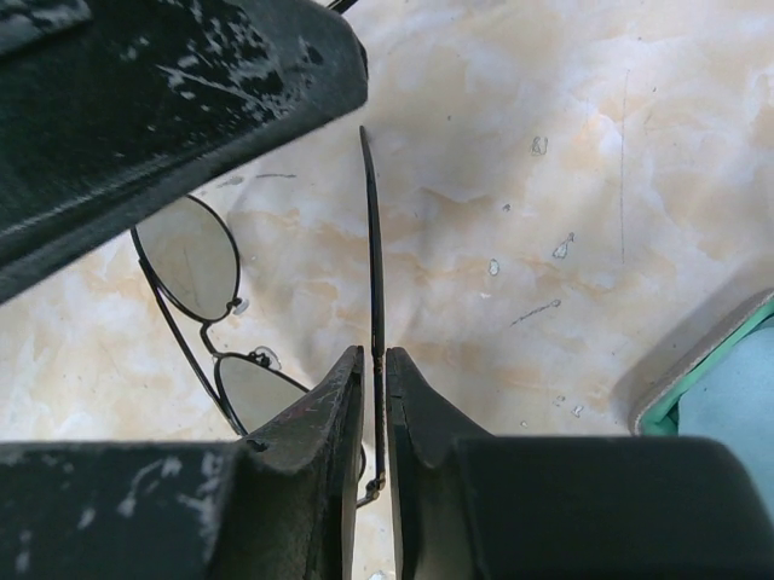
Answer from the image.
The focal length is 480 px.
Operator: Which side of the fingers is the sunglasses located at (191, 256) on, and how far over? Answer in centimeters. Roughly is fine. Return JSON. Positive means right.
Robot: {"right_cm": -9}
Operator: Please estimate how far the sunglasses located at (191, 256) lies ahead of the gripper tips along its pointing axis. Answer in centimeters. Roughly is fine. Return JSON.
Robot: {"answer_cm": 7}
